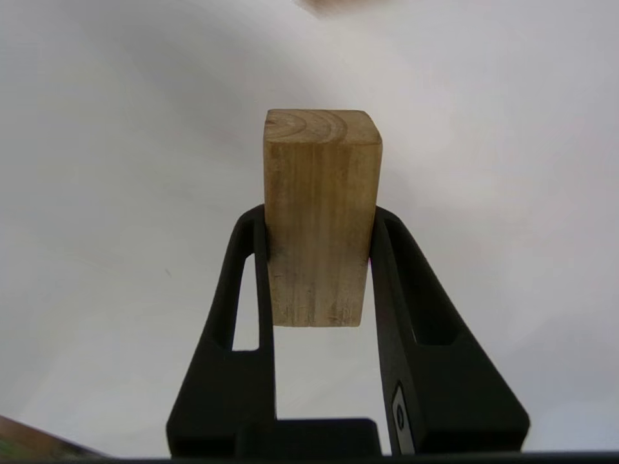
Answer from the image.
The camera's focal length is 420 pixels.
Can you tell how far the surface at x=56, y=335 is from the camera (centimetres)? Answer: 24.8
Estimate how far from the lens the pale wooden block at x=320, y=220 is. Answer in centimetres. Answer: 11.1
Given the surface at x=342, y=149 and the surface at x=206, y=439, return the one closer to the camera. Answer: surface at x=206, y=439
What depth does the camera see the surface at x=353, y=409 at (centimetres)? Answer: 30.8
